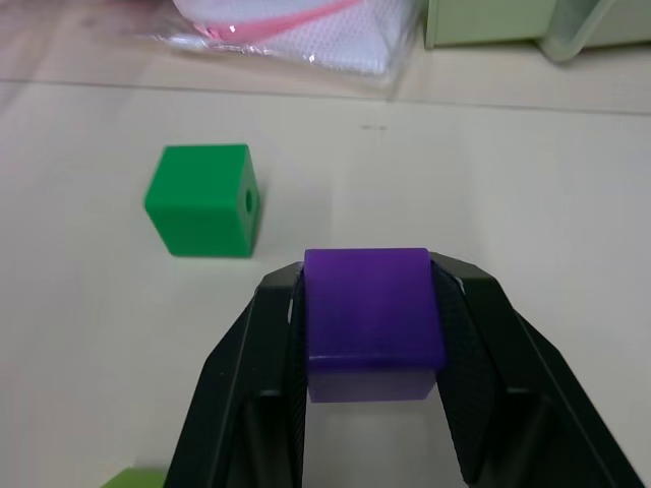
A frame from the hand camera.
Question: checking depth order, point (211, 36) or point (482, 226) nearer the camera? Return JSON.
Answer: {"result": "point (482, 226)"}

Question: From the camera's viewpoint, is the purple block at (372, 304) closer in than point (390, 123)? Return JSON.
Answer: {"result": true}

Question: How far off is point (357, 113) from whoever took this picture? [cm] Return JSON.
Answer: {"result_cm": 19.4}

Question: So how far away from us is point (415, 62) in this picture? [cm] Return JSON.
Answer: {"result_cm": 21.9}

